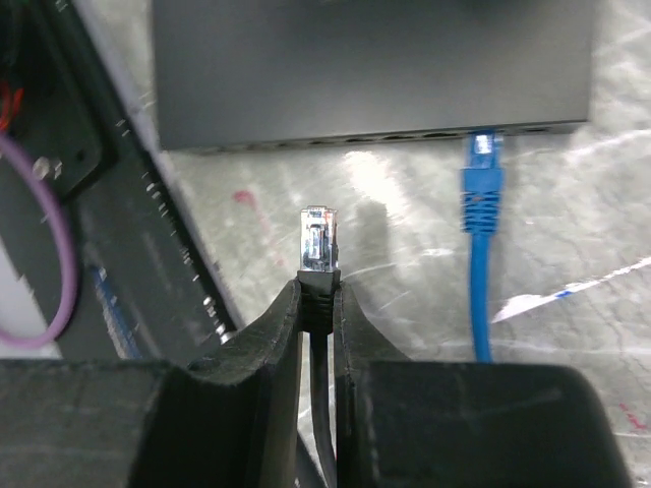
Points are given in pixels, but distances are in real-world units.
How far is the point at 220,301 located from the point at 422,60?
0.141m

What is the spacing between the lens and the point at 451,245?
0.153 metres

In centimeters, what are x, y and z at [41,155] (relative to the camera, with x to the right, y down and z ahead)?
(-16.4, -4.9, 22.2)

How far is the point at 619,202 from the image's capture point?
5.15 inches

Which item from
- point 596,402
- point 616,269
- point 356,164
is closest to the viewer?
point 596,402

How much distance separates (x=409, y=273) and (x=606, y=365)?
7.5 centimetres

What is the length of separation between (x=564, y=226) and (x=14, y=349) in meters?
0.321

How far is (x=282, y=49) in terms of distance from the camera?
5.63 inches

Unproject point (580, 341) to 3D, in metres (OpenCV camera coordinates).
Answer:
(0.087, 0.035, 0.140)

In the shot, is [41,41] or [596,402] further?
[41,41]

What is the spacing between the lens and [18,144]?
8.99 inches

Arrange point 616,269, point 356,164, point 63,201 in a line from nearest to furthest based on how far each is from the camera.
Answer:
1. point 616,269
2. point 356,164
3. point 63,201

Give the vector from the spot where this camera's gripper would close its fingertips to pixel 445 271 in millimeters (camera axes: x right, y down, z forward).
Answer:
(49, -7, 6)

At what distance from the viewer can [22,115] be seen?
0.735 feet

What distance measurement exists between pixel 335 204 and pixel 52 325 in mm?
192

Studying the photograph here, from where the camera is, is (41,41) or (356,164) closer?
(356,164)

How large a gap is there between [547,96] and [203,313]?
17.2cm

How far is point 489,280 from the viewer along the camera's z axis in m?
0.149

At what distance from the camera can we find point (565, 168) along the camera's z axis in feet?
0.445

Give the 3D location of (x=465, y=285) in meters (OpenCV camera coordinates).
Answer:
(0.051, 0.016, 0.153)

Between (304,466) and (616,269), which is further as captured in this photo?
(304,466)

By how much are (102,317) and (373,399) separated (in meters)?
0.239

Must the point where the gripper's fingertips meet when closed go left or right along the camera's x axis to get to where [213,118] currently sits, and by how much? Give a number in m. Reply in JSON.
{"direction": "left", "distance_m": 0.042}

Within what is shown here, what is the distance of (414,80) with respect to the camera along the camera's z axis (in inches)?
5.02

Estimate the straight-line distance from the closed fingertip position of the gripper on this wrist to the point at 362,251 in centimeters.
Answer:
2.9

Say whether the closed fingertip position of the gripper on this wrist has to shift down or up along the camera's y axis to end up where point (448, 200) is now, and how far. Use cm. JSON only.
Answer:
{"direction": "up", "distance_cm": 3.4}

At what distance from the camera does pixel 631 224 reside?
13.0 cm
